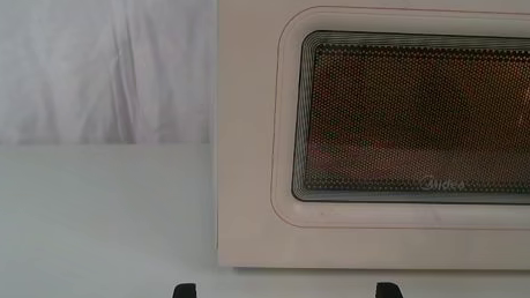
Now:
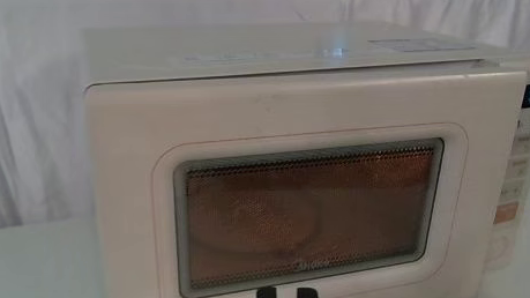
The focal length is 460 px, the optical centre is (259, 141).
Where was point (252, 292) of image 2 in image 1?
[370, 205]
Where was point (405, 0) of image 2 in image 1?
out of view
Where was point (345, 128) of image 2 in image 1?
[509, 13]
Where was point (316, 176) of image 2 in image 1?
[464, 73]
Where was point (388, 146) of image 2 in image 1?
out of view
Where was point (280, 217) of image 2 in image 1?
[414, 119]
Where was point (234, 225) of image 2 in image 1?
[362, 120]
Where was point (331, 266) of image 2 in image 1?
[467, 192]
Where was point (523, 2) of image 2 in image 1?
out of view
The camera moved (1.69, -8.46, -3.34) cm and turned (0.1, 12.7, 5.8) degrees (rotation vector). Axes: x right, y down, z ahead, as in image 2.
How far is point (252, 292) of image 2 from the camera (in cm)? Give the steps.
Same point in image 1: (370, 205)
Lens distortion: small
With the camera's turn undone = (370, 205) rotated by (-0.1, -12.7, -5.8) degrees = (272, 198)
Parallax in y = 198 − 292 = -94 px
Pixels from centre = 198 − 141 = 57 px
Depth = (focal length × move down − pixels from centre × move ahead) / parallax = (460 × (-8.46) − 57 × (-3.34)) / (-94) = (-3891.6 − (-190.38)) / (-94) = -3701.22 / (-94) = 39.4 cm
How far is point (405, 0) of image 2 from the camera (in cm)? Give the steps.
Same point in image 1: out of view, so can't triangulate
Estimated depth ≈ 77.6 cm
